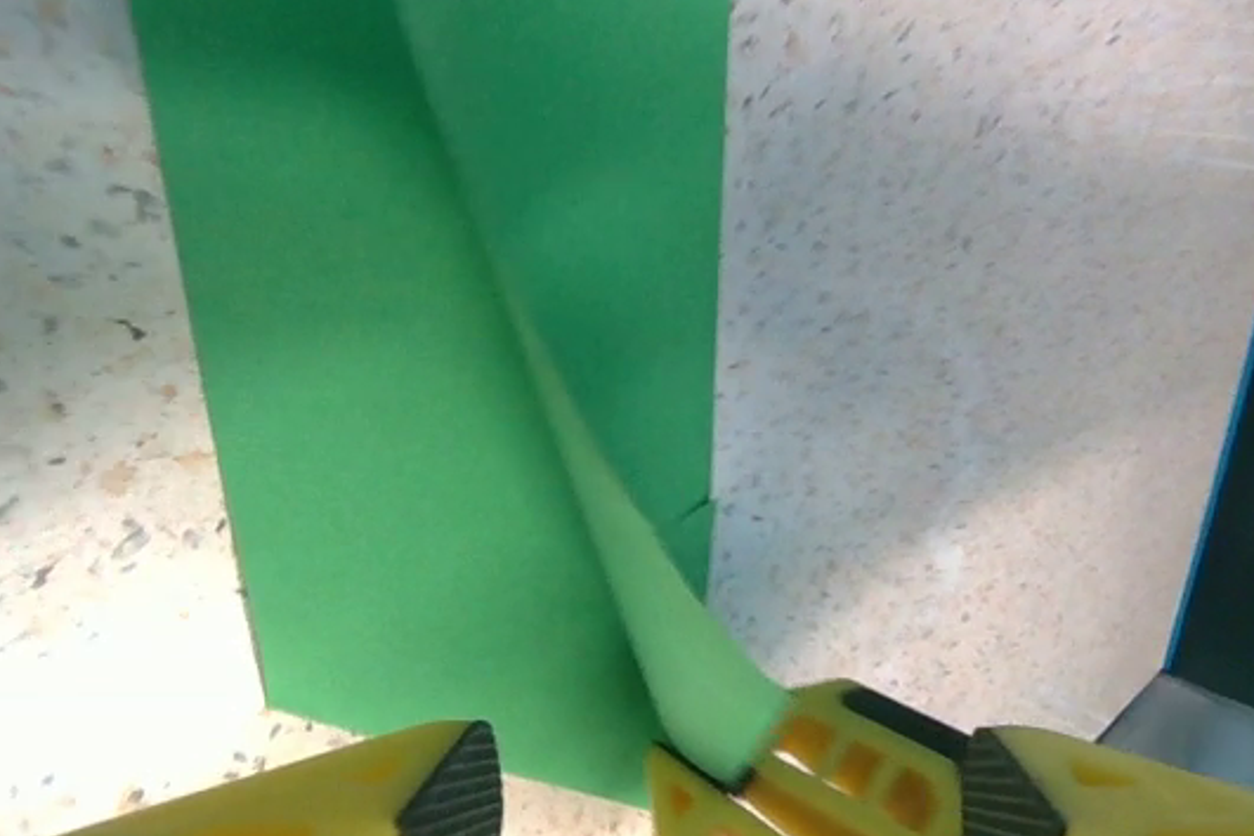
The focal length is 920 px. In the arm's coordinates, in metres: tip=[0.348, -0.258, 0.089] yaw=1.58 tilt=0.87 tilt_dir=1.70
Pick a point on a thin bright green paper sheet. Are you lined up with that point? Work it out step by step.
Thin bright green paper sheet: pixel (442, 161)
Spot straight below the gripper: (347, 530)
Offset right in the picture ~ 0.022 m
Offset up in the picture ~ 0.053 m
Picture right, in the arm's axes = (cos(yaw), sin(yaw)) = (cos(1.58), sin(1.58)) = (-0.009, 1.000)
Picture up, in the arm's axes = (-sin(yaw), cos(yaw)) = (-1.000, -0.009)
Move = offset right * picture right + offset up * picture up = 0.022 * (-0.009, 1.000) + 0.053 * (-1.000, -0.009) = (-0.053, 0.022) m
New position = tip + move = (0.348, -0.258) + (-0.053, 0.022) = (0.295, -0.236) m
Distance to move = sqrt((-0.053)**2 + 0.022**2) = 0.057 m
Lined up (within 0.02 m)? 0.057 >= 0.02, so no
